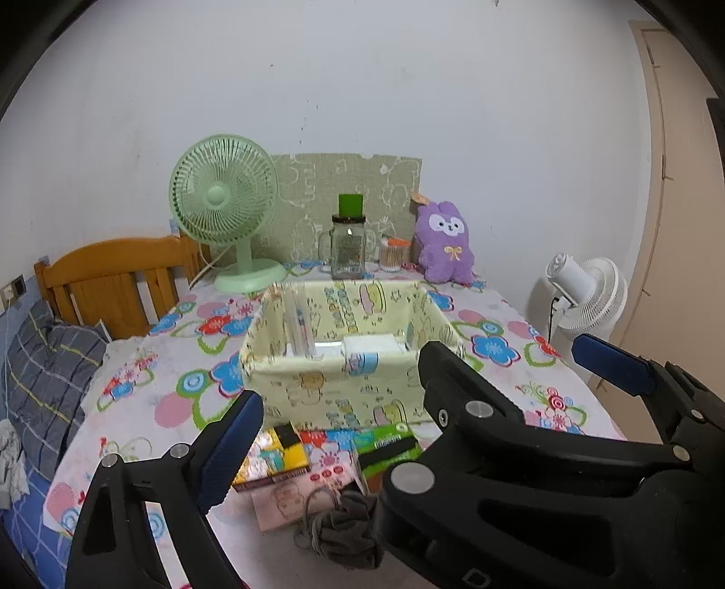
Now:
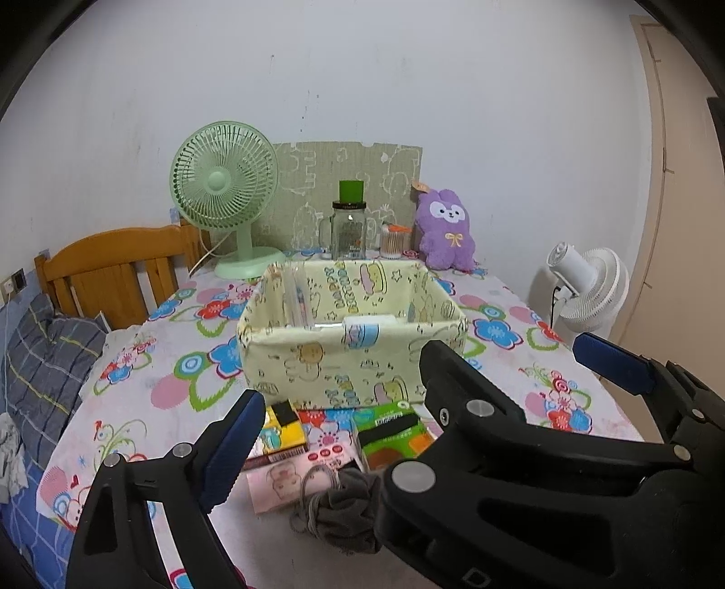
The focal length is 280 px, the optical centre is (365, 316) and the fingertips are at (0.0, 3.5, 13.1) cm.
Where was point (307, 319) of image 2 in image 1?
[307, 340]
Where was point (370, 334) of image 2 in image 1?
[370, 362]
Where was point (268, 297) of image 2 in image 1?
[268, 320]
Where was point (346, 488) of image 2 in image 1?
[348, 511]
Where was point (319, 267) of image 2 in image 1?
[318, 287]
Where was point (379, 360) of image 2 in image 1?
[378, 385]
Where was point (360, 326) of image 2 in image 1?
[359, 355]
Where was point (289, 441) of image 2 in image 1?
[292, 463]
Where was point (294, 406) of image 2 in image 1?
[296, 428]
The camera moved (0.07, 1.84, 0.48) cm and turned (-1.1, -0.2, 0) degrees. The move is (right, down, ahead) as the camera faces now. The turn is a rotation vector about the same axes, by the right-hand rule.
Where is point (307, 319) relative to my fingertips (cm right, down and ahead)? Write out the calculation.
In image 1: (307, 340)
Lens distortion: small
With the camera's turn undone = (307, 340) rotated by (1.1, 0.2, 0) degrees = (308, 335)
Shift in y = 335 − 319 = 16 px
Pixels from centre = 335 − 316 = 19 px
Depth = (focal length × move down − pixels from centre × move ahead) / shift = (280 × 1.84 − 19 × 0.48) / 16 = (515.2 − 9.12) / 16 = 506.08 / 16 = 31.6 cm
Right of the camera = (x − centre x) × depth / focal length = (307 − 365) × 31.6 / 280 = -6.5 cm
Down from the camera = (y − centre y) × depth / focal length = (319 − 316) × 31.6 / 280 = 0.3 cm
From the fingertips = (right, down, depth) − fingertips = (-6.5, 0.3, 31.6) − (0.0, 3.5, 13.1) = (-6.5, -3.2, 18.5) cm
Between the fingers? no
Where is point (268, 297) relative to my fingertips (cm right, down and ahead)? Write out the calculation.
In image 1: (268, 320)
Lens distortion: small
With the camera's turn undone = (268, 320) rotated by (1.1, 0.2, 0) degrees = (269, 315)
Shift in y = 315 − 297 = 18 px
Pixels from centre = 315 − 316 = -1 px
Depth = (focal length × move down − pixels from centre × move ahead) / shift = (280 × 1.84 − (-1) × 0.48) / 18 = (515.2 − (-0.48)) / 18 = 515.68 / 18 = 28.6 cm
Right of the camera ≈ -10.4 cm
Down from the camera ≈ -2.0 cm
From the fingertips = (right, down, depth) − fingertips = (-10.4, -2.0, 28.6) − (0.0, 3.5, 13.1) = (-10.4, -5.5, 15.5) cm
Between the fingers? no
